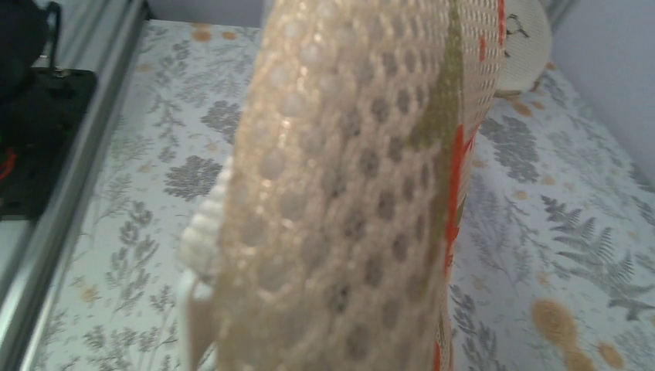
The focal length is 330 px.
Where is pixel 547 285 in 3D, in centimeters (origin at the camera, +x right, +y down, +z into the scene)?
(22.8, 10.1, 34.3)

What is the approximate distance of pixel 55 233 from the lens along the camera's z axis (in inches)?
11.48

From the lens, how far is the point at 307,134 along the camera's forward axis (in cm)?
5.4

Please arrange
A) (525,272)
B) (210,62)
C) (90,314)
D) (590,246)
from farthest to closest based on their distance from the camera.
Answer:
(210,62)
(590,246)
(525,272)
(90,314)

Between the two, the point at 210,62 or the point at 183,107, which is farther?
the point at 210,62

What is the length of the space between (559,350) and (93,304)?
1.349ft

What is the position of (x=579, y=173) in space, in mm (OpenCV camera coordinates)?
(345, -21, 452)

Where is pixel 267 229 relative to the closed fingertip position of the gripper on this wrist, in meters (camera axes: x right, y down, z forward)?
(-0.012, -0.027, -0.043)

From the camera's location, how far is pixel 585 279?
1.165 feet

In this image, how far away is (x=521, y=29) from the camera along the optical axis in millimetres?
427

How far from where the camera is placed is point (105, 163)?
0.342 meters

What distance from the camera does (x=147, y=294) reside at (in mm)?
276

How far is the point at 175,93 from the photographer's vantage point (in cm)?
41.5

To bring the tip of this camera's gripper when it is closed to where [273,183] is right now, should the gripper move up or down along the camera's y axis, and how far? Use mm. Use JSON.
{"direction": "up", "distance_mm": 35}

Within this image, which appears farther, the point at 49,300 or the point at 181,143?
the point at 181,143

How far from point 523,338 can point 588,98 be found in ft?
1.545

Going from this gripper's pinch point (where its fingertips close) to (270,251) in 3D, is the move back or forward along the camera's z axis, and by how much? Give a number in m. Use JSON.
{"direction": "back", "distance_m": 0.044}

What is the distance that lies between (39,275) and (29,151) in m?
0.127

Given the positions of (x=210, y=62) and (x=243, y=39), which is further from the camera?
(x=243, y=39)

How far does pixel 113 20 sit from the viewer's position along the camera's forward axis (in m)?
0.472

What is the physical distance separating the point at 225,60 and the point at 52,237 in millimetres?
301

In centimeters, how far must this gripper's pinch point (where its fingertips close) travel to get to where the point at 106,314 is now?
25.5

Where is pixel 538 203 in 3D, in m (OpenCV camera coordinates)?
(0.260, 0.019, 0.408)

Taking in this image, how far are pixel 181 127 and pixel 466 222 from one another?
345mm

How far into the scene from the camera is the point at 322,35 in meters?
0.057

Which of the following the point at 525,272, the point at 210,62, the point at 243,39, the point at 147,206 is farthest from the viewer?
the point at 243,39

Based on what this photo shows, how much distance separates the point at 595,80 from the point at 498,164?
0.290 m
